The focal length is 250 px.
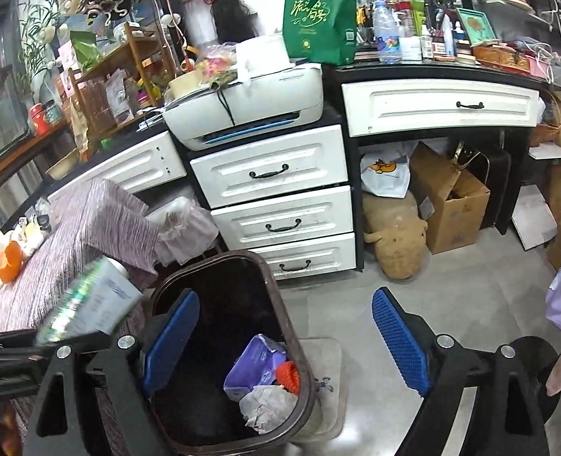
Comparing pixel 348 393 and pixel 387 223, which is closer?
pixel 348 393

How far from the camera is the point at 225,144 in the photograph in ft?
2.072

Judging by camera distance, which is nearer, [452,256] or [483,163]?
[483,163]

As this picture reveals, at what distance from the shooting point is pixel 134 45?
21.50 inches

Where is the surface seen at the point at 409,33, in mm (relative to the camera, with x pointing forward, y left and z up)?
(610, -476, 724)

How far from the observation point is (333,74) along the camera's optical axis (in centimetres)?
51.4

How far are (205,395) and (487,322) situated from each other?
2.935 ft

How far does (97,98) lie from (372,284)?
1366 mm

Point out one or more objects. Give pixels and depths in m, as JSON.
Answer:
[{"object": "striped purple cloth", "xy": [85, 228], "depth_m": 0.254}, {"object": "floor mat", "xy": [326, 368], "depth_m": 0.493}, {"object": "printer", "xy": [254, 103], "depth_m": 0.517}, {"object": "purple wrapper", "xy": [254, 364], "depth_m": 0.482}]

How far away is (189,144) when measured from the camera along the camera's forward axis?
61.9 centimetres

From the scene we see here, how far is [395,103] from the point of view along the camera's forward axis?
533 millimetres

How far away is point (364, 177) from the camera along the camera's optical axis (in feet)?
2.778

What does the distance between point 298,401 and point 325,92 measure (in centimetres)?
67.6

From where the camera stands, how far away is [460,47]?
1.815ft

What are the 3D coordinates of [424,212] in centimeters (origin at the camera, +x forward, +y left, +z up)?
(87.1, -57.7, 6.2)

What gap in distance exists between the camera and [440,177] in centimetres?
76.3

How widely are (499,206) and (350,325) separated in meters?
0.858

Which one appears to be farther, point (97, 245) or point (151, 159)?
point (151, 159)
